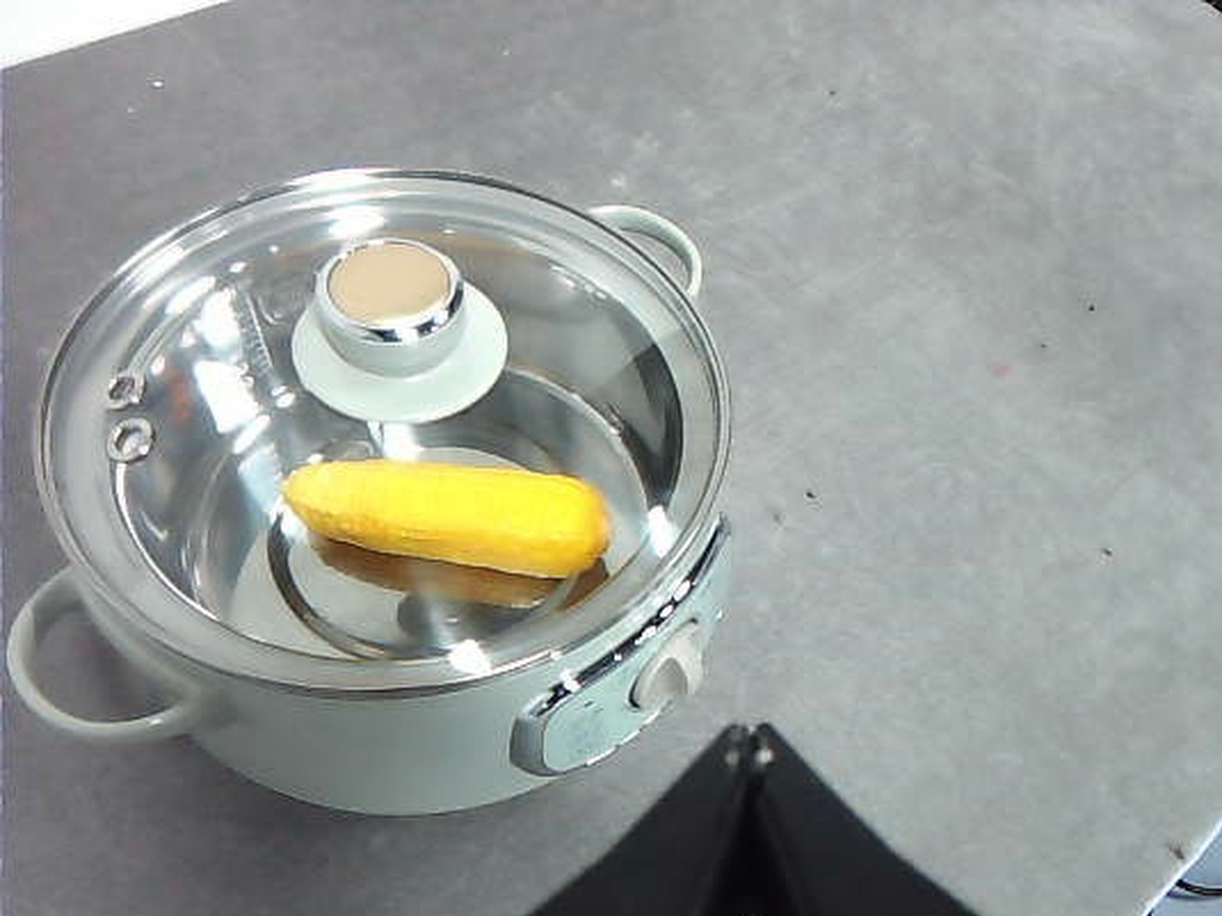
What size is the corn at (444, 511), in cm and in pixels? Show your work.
Real span ≈ 13.7 cm
Edge pixels: (283, 489), (609, 534)
Span in pixels = √((609 − 283)² + (534 − 489)²) = 329 px
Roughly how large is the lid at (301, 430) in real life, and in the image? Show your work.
Real span ≈ 23.9 cm
Edge pixels: (39, 430), (727, 430)
Span in pixels = 727 − 39 = 688 px
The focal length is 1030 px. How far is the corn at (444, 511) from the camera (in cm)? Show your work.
Distance from the camera = focal length × real span ÷ span in pixels = 1030 × 13.7 ÷ 329 = 42.9 cm
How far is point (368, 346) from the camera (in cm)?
33.5
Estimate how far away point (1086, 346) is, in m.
0.642
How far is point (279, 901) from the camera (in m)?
0.417
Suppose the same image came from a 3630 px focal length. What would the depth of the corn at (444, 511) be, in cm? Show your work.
Distance from the camera = focal length × real span ÷ span in pixels = 3630 × 13.7 ÷ 329 = 151.2 cm
